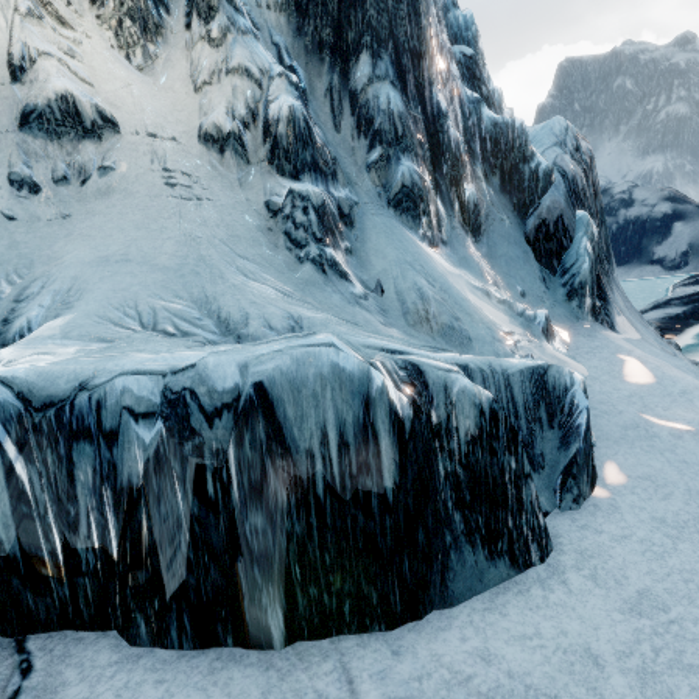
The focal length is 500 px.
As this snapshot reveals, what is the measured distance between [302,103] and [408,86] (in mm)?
2081

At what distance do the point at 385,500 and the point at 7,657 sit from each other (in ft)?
5.64

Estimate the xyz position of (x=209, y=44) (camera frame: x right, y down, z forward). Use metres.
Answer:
(-1.66, -3.71, 6.59)

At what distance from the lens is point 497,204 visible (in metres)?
8.63

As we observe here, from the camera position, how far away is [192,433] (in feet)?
7.10

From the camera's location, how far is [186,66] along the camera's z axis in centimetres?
655

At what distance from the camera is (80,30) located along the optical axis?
243 inches

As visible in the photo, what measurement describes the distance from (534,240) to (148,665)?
823 cm

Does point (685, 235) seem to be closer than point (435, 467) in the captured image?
No

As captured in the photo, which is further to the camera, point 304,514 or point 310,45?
point 310,45

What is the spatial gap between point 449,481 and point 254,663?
129 centimetres

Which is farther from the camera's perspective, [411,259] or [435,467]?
[411,259]

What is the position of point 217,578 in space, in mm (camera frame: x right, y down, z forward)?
(-583, 1033, 2250)

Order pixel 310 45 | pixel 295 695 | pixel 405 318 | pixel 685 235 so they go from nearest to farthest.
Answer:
pixel 295 695 → pixel 405 318 → pixel 310 45 → pixel 685 235

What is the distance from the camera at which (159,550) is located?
220 centimetres

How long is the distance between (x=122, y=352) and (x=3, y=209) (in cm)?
321

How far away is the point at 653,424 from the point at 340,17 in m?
6.94

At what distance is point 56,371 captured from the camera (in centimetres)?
235

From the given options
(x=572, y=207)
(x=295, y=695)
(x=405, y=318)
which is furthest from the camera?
(x=572, y=207)

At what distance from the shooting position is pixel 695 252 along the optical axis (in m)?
29.4

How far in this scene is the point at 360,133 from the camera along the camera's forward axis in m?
7.19

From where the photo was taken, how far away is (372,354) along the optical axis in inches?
103

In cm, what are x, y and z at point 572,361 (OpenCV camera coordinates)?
(301, 18, 642)
